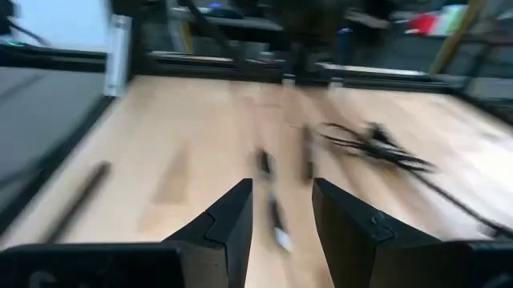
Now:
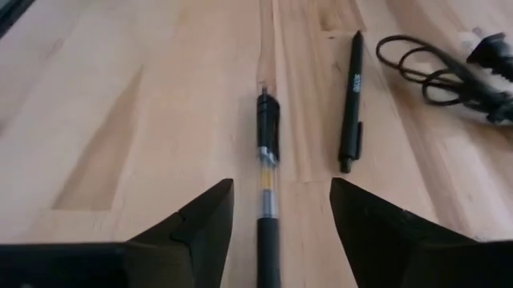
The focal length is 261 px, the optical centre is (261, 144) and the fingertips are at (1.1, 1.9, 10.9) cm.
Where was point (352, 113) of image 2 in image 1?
[308, 158]
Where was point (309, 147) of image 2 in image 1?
[288, 176]
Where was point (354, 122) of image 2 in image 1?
[311, 161]
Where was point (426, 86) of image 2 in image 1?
[346, 146]
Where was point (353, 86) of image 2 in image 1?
[307, 146]
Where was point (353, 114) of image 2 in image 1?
[310, 158]
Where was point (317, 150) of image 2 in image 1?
[292, 179]
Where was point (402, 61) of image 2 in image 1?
[331, 134]
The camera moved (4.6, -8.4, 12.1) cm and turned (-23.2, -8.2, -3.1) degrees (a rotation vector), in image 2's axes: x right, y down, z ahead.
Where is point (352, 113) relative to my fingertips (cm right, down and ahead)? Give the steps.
Match in image 1: (308, 158)
Lens distortion: small
Without the rotation = (308, 158) rotated by (23.2, 8.2, 3.1) degrees = (355, 51)
Parallax in y = 51 - 113 = -62 px
Pixels from centre = 51 - 144 = -93 px
Depth = (focal length * move down - pixels from centre * move ahead) / parallax = (261 * (-8.4) - (-93) * 12.1) / (-62) = (-2192.4 - (-1125.3)) / (-62) = -1067.1 / (-62) = 17.2 cm
Right of the camera = (x - centre x) * depth / focal length = (352 - 261) * 17.2 / 261 = 6.0 cm
Down from the camera = (y - centre y) * depth / focal length = (113 - 144) * 17.2 / 261 = -2.0 cm
From the fingertips = (right, down, depth) - fingertips = (6.0, -2.0, 17.2) - (1.1, 1.9, 10.9) = (4.9, -3.9, 6.3) cm
Between the fingers? no
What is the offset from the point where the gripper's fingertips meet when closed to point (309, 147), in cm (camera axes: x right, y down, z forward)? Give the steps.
Match in image 1: (288, 176)
Lens distortion: small
Without the rotation = (288, 176) rotated by (23.2, 8.2, 3.1) degrees = (330, 70)
Parallax in y = 70 - 147 = -77 px
Pixels from centre = 70 - 144 = -74 px
Depth = (focal length * move down - pixels from centre * move ahead) / parallax = (261 * (-8.4) - (-74) * 12.1) / (-77) = (-2192.4 - (-895.4)) / (-77) = -1297 / (-77) = 16.8 cm
Right of the camera = (x - centre x) * depth / focal length = (309 - 261) * 16.8 / 261 = 3.1 cm
Down from the camera = (y - centre y) * depth / focal length = (147 - 144) * 16.8 / 261 = 0.2 cm
From the fingertips = (right, down, depth) - fingertips = (3.1, 0.2, 16.8) - (1.1, 1.9, 10.9) = (2.0, -1.7, 5.9) cm
Between the fingers? no
